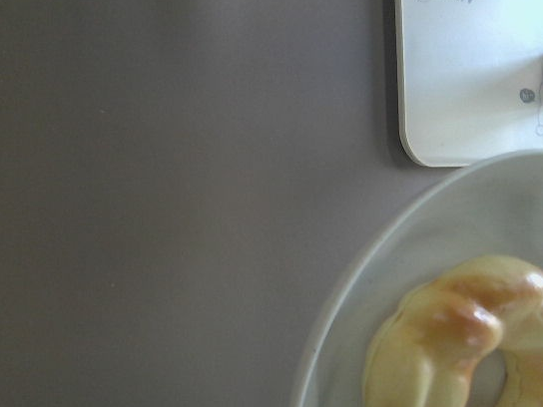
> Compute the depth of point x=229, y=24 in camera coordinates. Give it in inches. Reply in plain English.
From where the picture was taken, point x=229, y=24 is about 14 in away.
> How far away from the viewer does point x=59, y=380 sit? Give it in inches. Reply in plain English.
From the viewpoint of this photo, point x=59, y=380 is 11 in away.
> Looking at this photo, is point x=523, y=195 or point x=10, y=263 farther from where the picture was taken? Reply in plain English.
Of point x=523, y=195 and point x=10, y=263, the one sitting further away is point x=10, y=263.
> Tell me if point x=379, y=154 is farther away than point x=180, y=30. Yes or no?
Yes
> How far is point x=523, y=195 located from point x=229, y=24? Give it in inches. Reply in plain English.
Point x=229, y=24 lies at a distance from point x=523, y=195 of about 10 in.
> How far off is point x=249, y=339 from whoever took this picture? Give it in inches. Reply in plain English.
As far as I can tell, point x=249, y=339 is 14 in from the camera.
